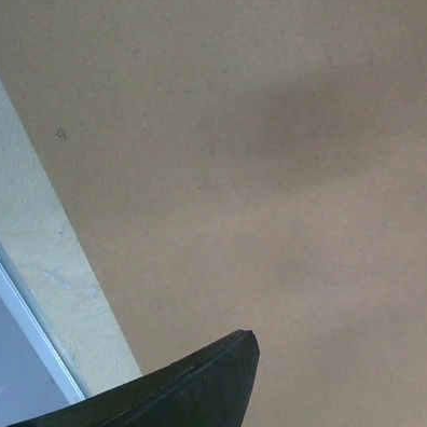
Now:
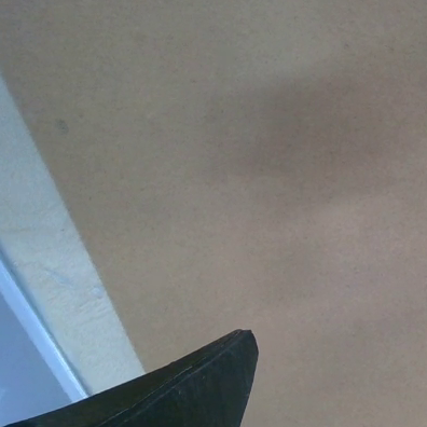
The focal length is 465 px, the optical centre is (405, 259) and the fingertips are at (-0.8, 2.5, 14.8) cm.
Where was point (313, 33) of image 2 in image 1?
[298, 48]
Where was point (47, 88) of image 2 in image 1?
[48, 99]
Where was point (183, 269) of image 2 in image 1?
[177, 268]
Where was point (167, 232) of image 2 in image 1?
[162, 234]
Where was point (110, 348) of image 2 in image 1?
[106, 345]
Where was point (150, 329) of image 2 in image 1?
[145, 327]
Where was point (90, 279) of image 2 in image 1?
[86, 280]
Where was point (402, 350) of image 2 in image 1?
[386, 345]
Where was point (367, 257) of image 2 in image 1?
[351, 256]
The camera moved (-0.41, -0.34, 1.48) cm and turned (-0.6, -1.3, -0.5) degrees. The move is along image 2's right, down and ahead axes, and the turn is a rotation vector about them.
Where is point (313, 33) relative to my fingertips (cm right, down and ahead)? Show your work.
Same point in image 1: (298, 48)
Lens distortion: small
Corrected for the turn = (298, 48) rotated by (0.6, 1.3, 0.5) degrees = (310, 42)
Disparity in y = 42 - 33 = 9 px, too small to triangulate
Depth ≈ 19.3 cm
Right of the camera = (x - centre x) · depth / focal length = (313 - 405) · 19.3 / 465 = -3.8 cm
Down from the camera = (y - centre y) · depth / focal length = (33 - 259) · 19.3 / 465 = -9.4 cm
From the fingertips = (right, down, depth) - fingertips = (-3.8, -9.4, 19.3) - (-0.8, 2.5, 14.8) = (-3.0, -11.9, 4.5) cm
Would the fingertips close on that exact spot? no
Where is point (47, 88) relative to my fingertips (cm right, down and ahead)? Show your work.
Same point in image 1: (48, 99)
Lens distortion: too large to triangulate
Depth ≈ 19.0 cm
Right of the camera ≈ -14.9 cm
Down from the camera ≈ -7.1 cm
From the fingertips = (right, down, depth) - fingertips = (-14.9, -7.1, 19.0) - (-0.8, 2.5, 14.8) = (-14.1, -9.6, 4.2) cm
Would the fingertips close on that exact spot? no
